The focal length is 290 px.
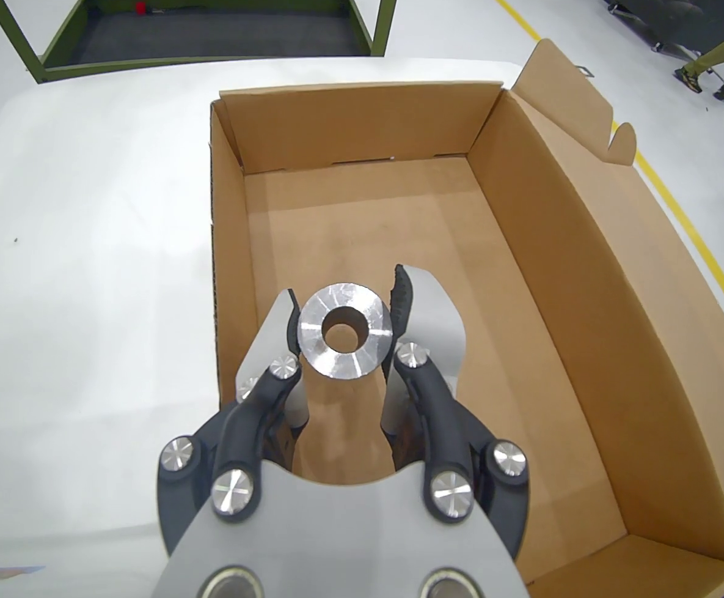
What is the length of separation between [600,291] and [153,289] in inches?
11.36

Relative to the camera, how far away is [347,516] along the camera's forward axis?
0.055 m

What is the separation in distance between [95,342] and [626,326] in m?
0.321

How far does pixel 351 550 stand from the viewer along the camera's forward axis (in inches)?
2.00

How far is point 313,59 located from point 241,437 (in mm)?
390

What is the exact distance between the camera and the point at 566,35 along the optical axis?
1.830 m

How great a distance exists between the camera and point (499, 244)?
0.775 feet

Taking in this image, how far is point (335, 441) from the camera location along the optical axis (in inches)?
6.75

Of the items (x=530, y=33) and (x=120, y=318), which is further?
(x=530, y=33)

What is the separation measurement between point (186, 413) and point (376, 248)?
16.6 cm

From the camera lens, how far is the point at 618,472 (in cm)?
16.9

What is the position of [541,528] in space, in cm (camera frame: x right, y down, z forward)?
(10.3, 13.3, 16.4)

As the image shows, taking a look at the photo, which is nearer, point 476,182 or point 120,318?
point 120,318

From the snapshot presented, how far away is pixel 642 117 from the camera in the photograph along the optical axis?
1.540 meters

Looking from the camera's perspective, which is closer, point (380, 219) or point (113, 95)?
point (380, 219)

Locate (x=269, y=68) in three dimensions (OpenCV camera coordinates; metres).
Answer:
(-0.100, -0.248, 0.299)

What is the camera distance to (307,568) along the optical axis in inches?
1.91

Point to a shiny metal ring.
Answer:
[368,353]
